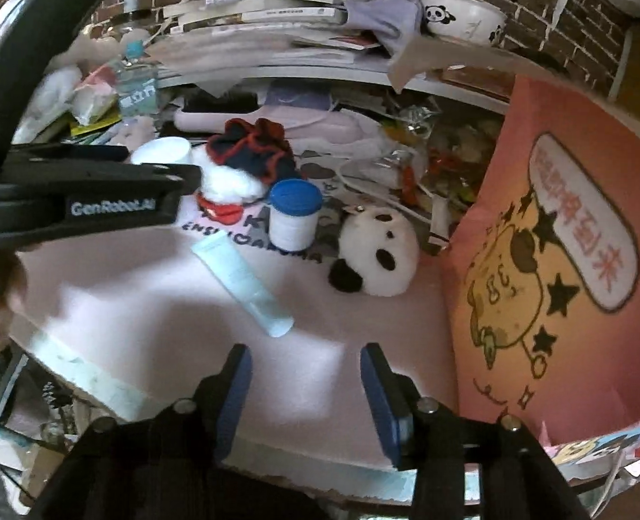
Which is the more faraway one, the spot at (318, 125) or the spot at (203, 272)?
the spot at (318, 125)
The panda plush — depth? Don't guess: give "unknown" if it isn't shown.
approx. 154 mm
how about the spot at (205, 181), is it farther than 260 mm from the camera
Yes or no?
no
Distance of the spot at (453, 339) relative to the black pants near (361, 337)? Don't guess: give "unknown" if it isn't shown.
unknown
